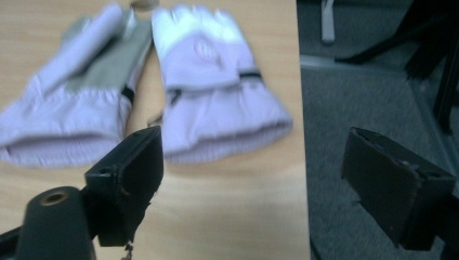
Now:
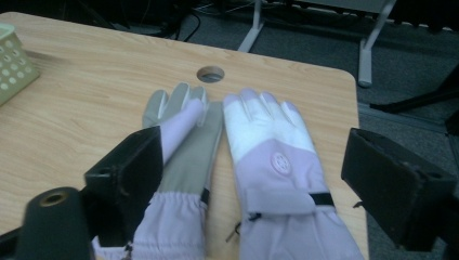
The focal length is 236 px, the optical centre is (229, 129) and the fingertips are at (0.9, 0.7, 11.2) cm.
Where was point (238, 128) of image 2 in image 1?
[164, 31]
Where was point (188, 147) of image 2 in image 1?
[110, 55]
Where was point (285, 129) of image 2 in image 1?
[213, 27]
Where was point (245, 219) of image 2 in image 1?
[168, 104]
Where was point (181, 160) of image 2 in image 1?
[100, 65]
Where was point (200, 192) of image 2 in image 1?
[120, 87]
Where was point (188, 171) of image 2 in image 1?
[107, 72]
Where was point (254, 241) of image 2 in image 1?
[176, 117]
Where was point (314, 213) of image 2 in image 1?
[241, 88]
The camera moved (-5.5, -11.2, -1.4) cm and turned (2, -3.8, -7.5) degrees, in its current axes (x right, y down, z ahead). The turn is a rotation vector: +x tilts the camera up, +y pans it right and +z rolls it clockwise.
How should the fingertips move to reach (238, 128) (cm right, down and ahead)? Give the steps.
Same point in image 1: (164, 31)
Lens distortion: small
Without the rotation = (164, 31) rotated by (-2, 3.8, 7.5) degrees = (194, 35)
Parallax in y = 35 - 128 = -93 px
Pixels from centre = 35 - 129 = -94 px
Depth = (focal length * move down - pixels from centre * move ahead) / parallax = (236 * (-11.2) - (-94) * (-1.4)) / (-93) = (-2643.2 - 131.6) / (-93) = -2774.8 / (-93) = 29.8 cm
Right of the camera = (x - centre x) * depth / focal length = (238 - 229) * 29.8 / 236 = 1.1 cm
Down from the camera = (y - centre y) * depth / focal length = (128 - 129) * 29.8 / 236 = -0.1 cm
From the fingertips = (right, down, depth) - fingertips = (1.1, -0.1, 29.8) - (0.9, 0.7, 11.2) = (0.2, -0.8, 18.6) cm
Is that point where the fingertips would close? no
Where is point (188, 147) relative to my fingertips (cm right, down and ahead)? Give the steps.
Same point in image 1: (110, 55)
Lens distortion: small
Without the rotation = (110, 55) rotated by (-2, 3.8, 7.5) degrees = (140, 53)
Parallax in y = 53 - 147 = -94 px
Pixels from centre = 53 - 129 = -76 px
Depth = (focal length * move down - pixels from centre * move ahead) / parallax = (236 * (-11.2) - (-76) * (-1.4)) / (-94) = (-2643.2 - 106.4) / (-94) = -2749.6 / (-94) = 29.3 cm
Right of the camera = (x - centre x) * depth / focal length = (188 - 229) * 29.3 / 236 = -5.1 cm
Down from the camera = (y - centre y) * depth / focal length = (147 - 129) * 29.3 / 236 = 2.2 cm
From the fingertips = (right, down, depth) - fingertips = (-5.1, 2.2, 29.3) - (0.9, 0.7, 11.2) = (-6.0, 1.5, 18.1) cm
Is that point where the fingertips would close? no
